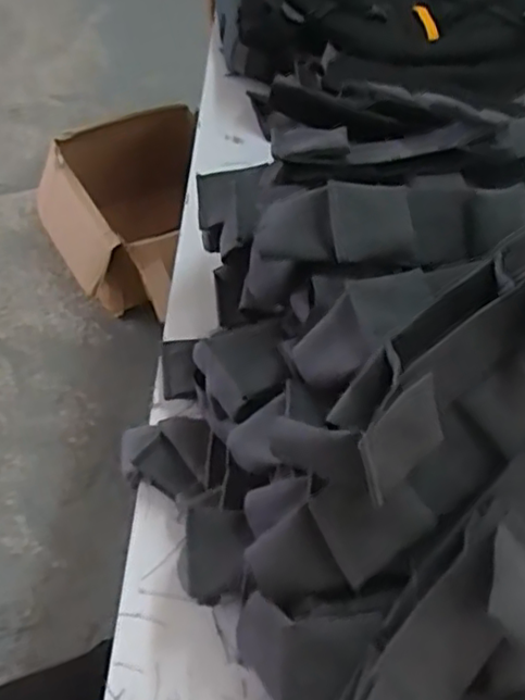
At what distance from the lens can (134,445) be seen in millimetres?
466

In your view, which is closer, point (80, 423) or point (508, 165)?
point (508, 165)

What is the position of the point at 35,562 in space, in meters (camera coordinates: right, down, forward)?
(-0.385, 0.360, 1.230)

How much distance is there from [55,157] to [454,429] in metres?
1.342

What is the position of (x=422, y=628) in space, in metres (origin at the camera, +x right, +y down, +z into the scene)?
(0.071, 0.124, 0.323)

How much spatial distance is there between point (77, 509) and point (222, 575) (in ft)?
3.376

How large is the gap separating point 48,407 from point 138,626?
1.107 metres

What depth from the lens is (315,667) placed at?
1.059ft

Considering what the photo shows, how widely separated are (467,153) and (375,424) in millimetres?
220

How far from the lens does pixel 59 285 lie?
1618 mm

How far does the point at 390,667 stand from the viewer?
31.5 cm

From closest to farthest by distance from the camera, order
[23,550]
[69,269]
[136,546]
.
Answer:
1. [136,546]
2. [23,550]
3. [69,269]

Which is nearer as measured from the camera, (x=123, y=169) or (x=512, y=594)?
(x=512, y=594)

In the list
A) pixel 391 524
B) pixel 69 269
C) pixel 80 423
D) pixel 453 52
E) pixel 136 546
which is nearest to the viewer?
pixel 391 524

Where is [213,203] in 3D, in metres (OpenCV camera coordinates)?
(-0.034, -0.103, 0.497)

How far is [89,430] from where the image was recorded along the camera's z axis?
4.585ft

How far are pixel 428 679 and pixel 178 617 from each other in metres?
0.153

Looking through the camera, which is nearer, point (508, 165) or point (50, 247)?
point (508, 165)

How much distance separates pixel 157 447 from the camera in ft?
1.482

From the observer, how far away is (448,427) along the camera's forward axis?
0.365 m

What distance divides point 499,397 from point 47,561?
3.476 ft

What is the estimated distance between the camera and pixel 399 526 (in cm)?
33.9

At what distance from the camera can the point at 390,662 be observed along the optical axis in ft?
1.036
